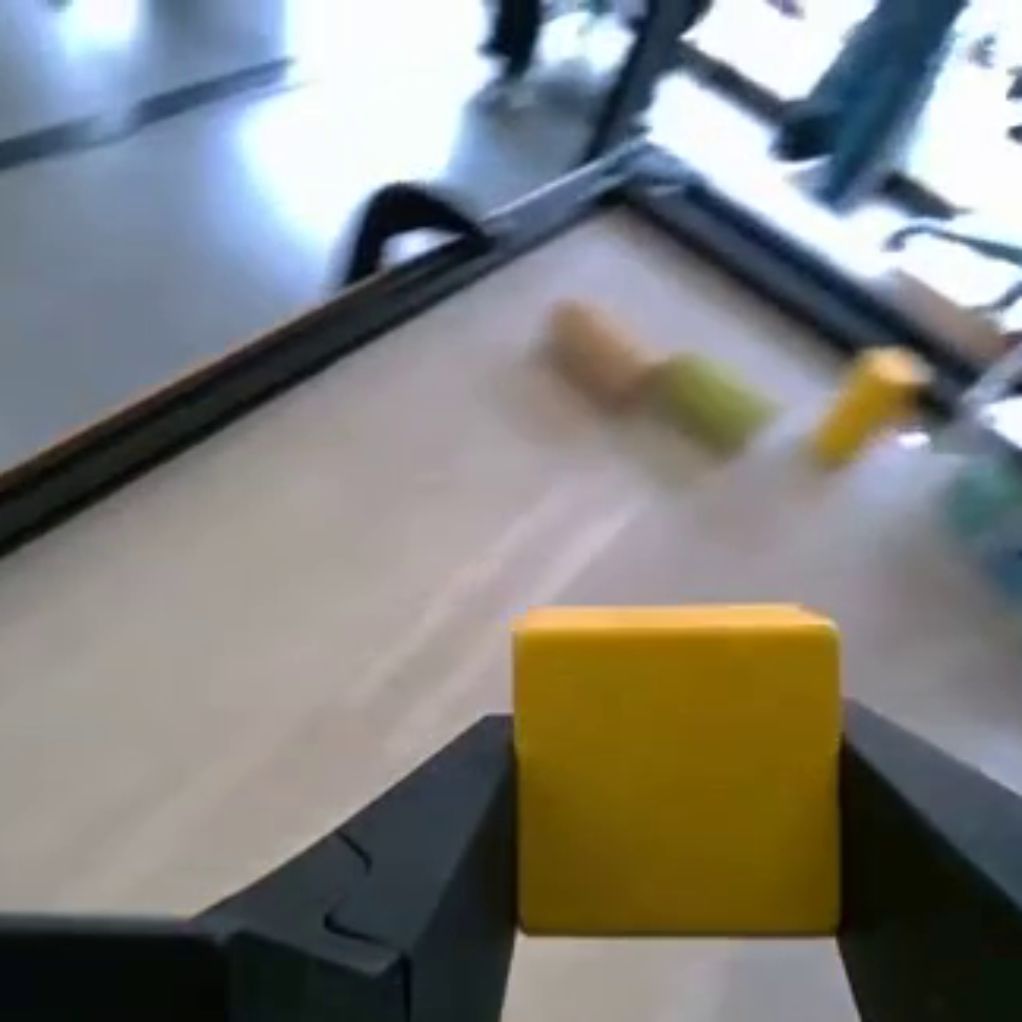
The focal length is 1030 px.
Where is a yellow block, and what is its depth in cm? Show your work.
Location: (676, 698)
Edges: (676, 610), (676, 932)
Apparent span = 932 - 610 = 322 px
Physical span: about 3.0 cm
Distance = focal length * physical span / apparent span = 1030 * 3.0 / 322 = 9.6 cm
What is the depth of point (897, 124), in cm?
254.7
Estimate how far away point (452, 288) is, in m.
0.55
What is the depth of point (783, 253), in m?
0.68
